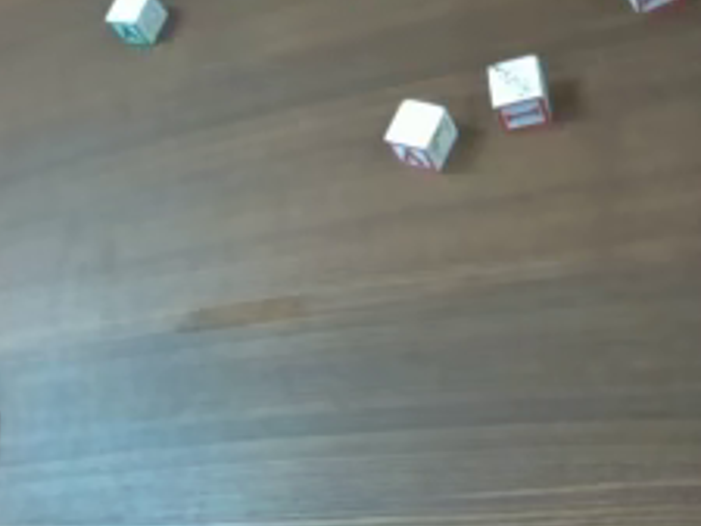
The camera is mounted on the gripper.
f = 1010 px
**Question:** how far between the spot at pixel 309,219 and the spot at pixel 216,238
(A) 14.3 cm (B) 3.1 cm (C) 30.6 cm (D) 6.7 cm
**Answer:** (D) 6.7 cm

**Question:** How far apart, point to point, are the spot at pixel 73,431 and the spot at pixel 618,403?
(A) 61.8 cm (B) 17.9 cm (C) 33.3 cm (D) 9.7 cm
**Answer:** (C) 33.3 cm

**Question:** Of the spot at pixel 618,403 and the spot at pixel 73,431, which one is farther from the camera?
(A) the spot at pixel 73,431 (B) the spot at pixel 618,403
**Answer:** (A) the spot at pixel 73,431

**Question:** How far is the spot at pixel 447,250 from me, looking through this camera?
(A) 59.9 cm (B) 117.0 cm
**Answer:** (A) 59.9 cm

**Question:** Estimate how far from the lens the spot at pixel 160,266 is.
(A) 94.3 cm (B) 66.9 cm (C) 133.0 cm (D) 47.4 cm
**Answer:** (B) 66.9 cm

